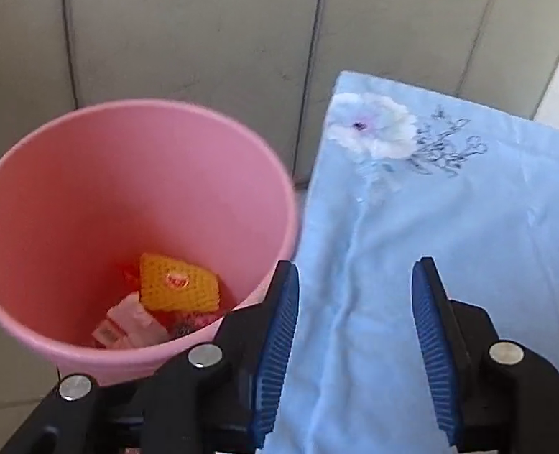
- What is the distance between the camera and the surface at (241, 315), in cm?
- I'd estimate 9.9 cm.
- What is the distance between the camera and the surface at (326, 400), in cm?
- I'd estimate 20.3 cm.
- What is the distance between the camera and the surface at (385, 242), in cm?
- I'd estimate 27.6 cm.
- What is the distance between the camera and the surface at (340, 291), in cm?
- I'd estimate 24.8 cm.
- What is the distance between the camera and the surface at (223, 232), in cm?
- I'd estimate 39.3 cm.
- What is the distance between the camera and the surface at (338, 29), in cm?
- I'd estimate 68.5 cm.
